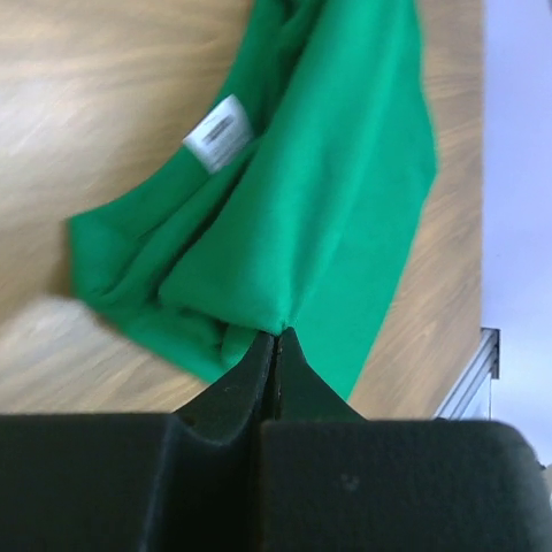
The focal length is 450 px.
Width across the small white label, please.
Roughly 2.4 cm.
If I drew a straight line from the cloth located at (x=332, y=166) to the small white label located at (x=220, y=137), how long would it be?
About 6.4 cm, straight-line.
